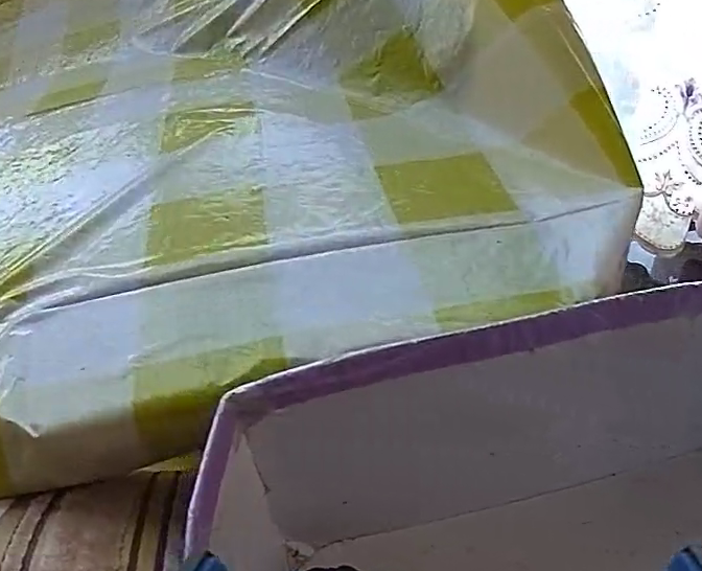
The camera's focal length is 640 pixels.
Q: quick check: the point at 522,271 or the point at 103,127 closer to cam?
1. the point at 103,127
2. the point at 522,271
A: 2
Q: distance camera the point at 612,50
1. 4.5 inches
2. 17.7 inches
3. 35.3 inches
4. 8.9 inches
A: 3
Q: Give me the depth of the box @ 662,320.
1. 4.7 inches
2. 9.3 inches
A: 2
Q: What's the range from the camera to the point at 513,396?
1. 4.7 inches
2. 9.5 inches
3. 19.5 inches
A: 2
Q: What's nearer the camera in this picture, the point at 453,344 or the point at 102,72?
1. the point at 453,344
2. the point at 102,72
A: 1
Q: Checking: how far is the point at 225,138 from my camera right now?
1. 14.1 inches
2. 28.9 inches
A: 1
Q: What's the as-the-crow-flies distance from the point at 522,271 to the box @ 662,320?
1. 2.4 inches
2. 5.1 inches
3. 1.1 inches
4. 0.5 inches
A: 1
